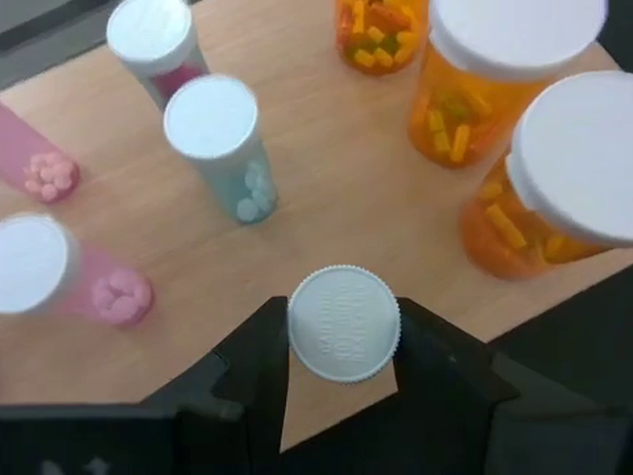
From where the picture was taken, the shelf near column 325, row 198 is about 172 millimetres away.
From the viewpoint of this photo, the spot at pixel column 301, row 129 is 181 millimetres away.
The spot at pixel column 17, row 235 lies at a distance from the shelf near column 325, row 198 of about 104 millimetres.
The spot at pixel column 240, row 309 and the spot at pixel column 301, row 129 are 79 millimetres apart.
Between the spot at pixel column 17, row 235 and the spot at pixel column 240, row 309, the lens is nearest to the spot at pixel column 17, row 235.
